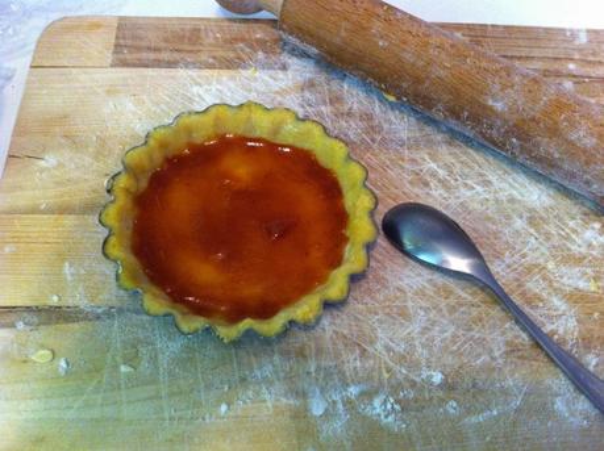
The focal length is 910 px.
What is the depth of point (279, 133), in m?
0.417
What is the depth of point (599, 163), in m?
0.410
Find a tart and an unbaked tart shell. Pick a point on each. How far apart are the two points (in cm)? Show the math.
Tart: pixel (240, 221), depth: about 39.5 cm
Unbaked tart shell: pixel (253, 129), depth: about 41.7 cm
Gap in the image plane: about 4.3 cm
Depth gap = 41.7 - 39.5 = 2.2 cm
Distance = sqrt(gap in the image plane^2 + depth gap^2) = sqrt(4.3^2 + 2.2^2) = 4.8 cm
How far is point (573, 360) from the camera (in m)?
0.382
